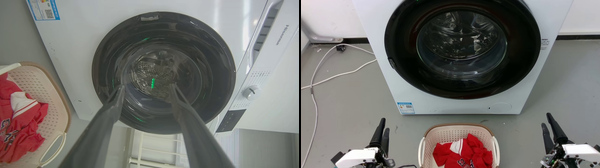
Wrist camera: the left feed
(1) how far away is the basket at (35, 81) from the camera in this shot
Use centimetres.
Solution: 36.3 cm.
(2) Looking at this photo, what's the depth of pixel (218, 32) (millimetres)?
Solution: 320 mm.
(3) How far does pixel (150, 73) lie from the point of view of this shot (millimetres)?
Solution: 489 mm.
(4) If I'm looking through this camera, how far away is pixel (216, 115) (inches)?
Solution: 17.0 in.
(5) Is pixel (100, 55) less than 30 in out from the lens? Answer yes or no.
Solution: Yes.
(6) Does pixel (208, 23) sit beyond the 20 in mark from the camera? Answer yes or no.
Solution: No.
